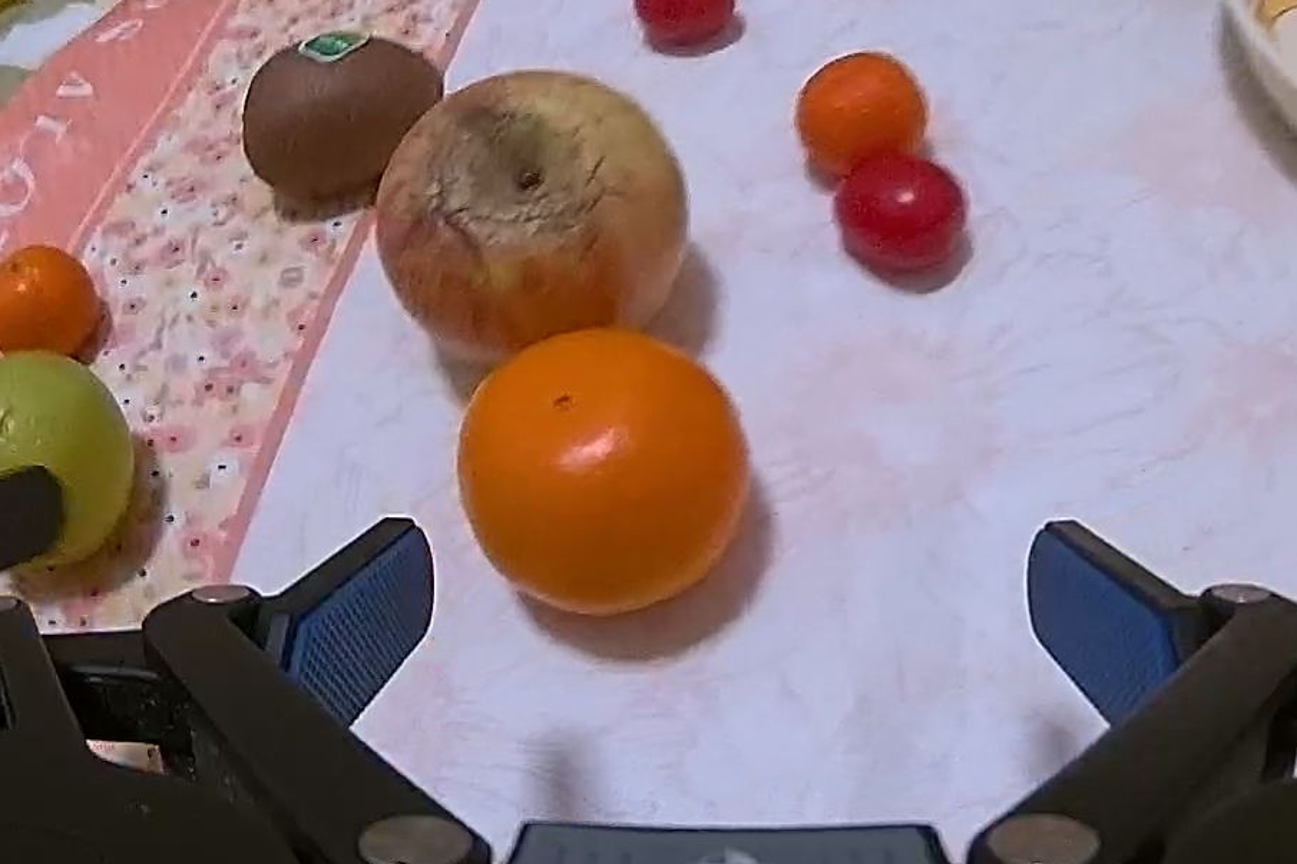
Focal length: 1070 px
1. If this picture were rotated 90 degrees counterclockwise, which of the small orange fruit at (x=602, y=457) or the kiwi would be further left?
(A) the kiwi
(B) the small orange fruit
(A)
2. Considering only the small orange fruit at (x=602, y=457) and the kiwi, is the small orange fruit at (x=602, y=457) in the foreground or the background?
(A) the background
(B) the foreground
(B)
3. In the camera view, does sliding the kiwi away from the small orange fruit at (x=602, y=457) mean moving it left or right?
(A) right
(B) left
(B)
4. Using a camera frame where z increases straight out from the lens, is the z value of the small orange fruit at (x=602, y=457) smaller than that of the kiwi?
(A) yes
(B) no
(A)
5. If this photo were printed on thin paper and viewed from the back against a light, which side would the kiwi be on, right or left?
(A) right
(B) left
(A)
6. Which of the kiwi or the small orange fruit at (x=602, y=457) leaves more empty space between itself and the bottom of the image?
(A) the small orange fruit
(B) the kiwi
(B)
